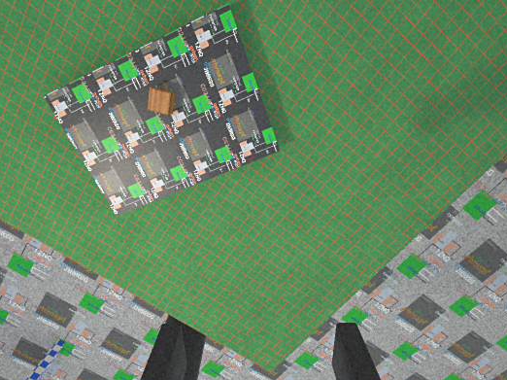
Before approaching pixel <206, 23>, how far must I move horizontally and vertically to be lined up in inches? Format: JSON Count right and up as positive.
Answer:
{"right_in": -1.9, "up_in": 6.2}
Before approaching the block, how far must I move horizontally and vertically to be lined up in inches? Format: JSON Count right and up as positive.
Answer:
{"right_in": -3.6, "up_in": 3.6}
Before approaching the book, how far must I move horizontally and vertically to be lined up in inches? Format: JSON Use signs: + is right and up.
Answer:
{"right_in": -3.2, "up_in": 2.1}
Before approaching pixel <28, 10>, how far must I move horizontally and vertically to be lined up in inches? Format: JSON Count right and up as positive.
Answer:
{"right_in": -9.0, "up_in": 6.8}
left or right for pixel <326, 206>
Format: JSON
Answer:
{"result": "right"}
